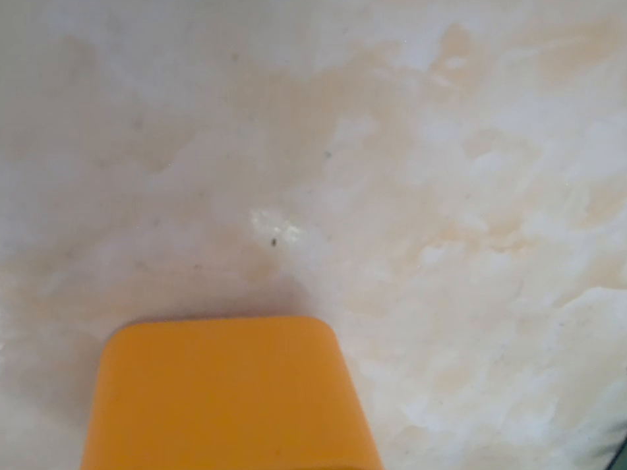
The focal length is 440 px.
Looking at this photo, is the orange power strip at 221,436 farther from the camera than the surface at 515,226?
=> No
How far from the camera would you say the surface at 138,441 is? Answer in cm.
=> 6.2
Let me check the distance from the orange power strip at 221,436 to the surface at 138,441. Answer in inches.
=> 0.5
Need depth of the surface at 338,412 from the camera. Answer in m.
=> 0.072
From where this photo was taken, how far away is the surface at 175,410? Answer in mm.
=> 67
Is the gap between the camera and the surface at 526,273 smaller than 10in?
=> Yes
